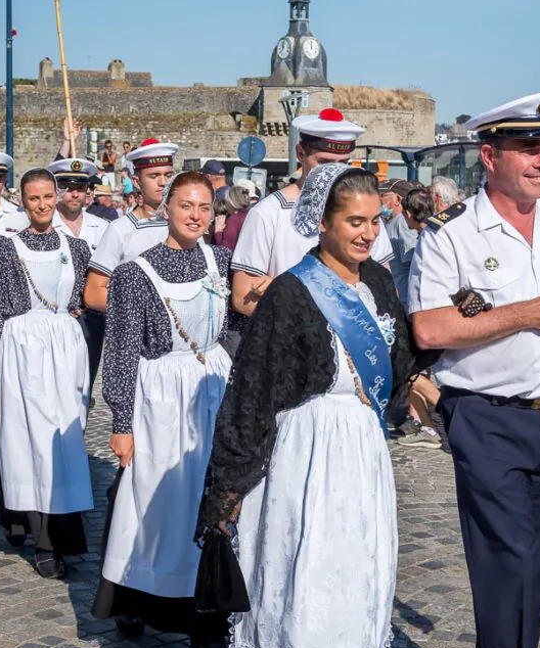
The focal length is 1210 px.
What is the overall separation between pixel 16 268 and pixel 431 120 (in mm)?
59562

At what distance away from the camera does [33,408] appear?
20.4 feet

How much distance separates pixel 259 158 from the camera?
21631 mm

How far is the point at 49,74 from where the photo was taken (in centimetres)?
7177

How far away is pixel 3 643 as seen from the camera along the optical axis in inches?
201

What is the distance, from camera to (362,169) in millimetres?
3800

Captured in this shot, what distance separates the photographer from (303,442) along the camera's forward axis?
3611mm

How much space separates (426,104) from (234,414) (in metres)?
62.3

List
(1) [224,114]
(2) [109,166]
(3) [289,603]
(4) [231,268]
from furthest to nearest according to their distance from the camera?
1. (1) [224,114]
2. (2) [109,166]
3. (4) [231,268]
4. (3) [289,603]

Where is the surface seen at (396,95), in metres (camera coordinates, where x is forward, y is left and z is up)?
(62.87, -6.51, 11.81)

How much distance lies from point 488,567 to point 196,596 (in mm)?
982

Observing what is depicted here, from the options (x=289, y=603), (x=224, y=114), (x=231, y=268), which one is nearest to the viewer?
(x=289, y=603)

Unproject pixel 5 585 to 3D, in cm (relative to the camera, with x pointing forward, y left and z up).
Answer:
(592, 130, -128)

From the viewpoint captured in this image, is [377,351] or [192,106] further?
[192,106]

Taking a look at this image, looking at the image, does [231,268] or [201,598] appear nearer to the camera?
[201,598]

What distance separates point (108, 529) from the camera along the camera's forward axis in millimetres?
5152

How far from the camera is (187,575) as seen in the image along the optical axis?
5030 mm

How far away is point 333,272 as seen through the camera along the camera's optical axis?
3730mm

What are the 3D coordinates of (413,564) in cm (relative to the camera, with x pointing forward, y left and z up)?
(627, -73, -123)

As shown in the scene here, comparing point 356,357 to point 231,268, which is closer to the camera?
point 356,357

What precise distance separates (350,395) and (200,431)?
1499 millimetres

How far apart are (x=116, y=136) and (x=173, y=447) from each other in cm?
5217

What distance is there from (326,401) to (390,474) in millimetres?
334
